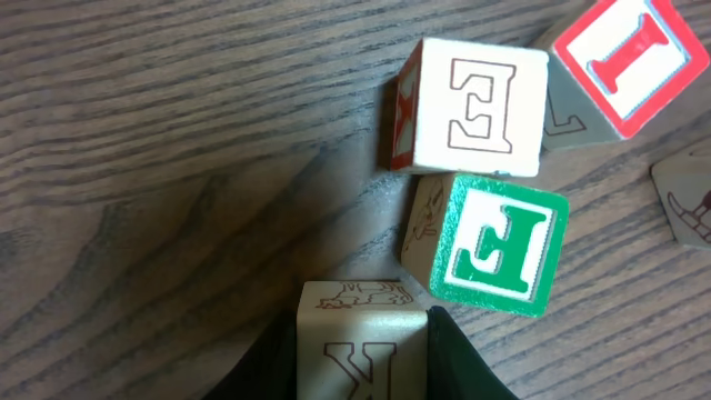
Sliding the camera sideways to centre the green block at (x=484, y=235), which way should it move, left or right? Right.
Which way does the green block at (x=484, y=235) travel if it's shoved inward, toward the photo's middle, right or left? Left.
